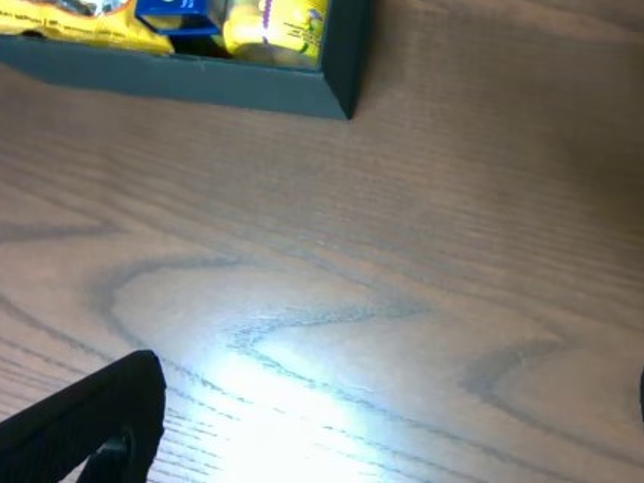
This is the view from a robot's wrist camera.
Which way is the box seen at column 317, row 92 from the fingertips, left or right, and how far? left: 4.2 cm
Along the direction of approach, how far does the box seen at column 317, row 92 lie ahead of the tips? 18.5 cm
